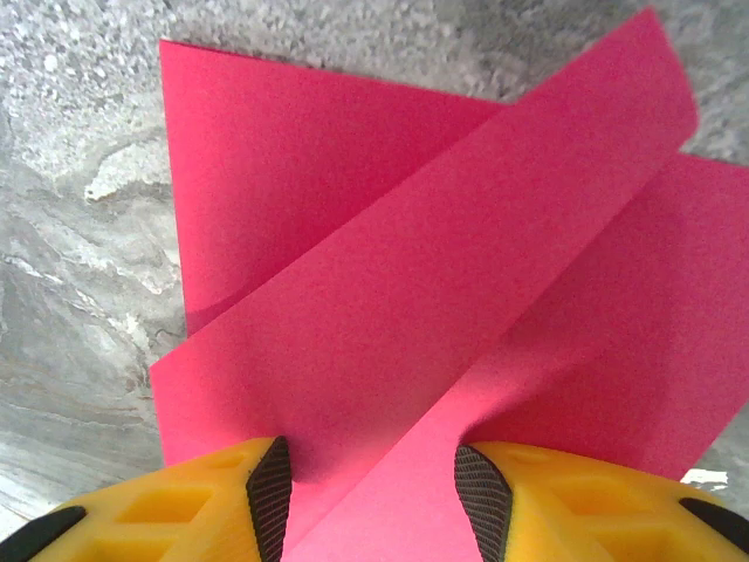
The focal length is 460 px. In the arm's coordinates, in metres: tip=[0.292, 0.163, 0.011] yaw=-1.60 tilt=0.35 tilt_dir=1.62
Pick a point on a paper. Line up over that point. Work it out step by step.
Paper: at (346, 344)
Where the gripper would land: (381, 454)
Offset right in the image ≈ -0.005 m
Offset up in the image ≈ 0.028 m
Image right, in the arm's axes = (cos(yaw), sin(yaw)) = (cos(-1.60), sin(-1.60)) = (-0.029, -1.000)
Image up, in the arm's axes = (-sin(yaw), cos(yaw)) = (1.000, -0.029)
Move = offset right × image right + offset up × image up = -0.005 × (-0.029, -1.000) + 0.028 × (1.000, -0.029) = (0.028, 0.004) m
Target = tip + move = (0.292, 0.163) + (0.028, 0.004) = (0.320, 0.167) m
Length of the move = √(0.028² + 0.004²) = 0.028 m
Lined up to begin with (within 0.02 m)? 0.028 ≥ 0.02, so no
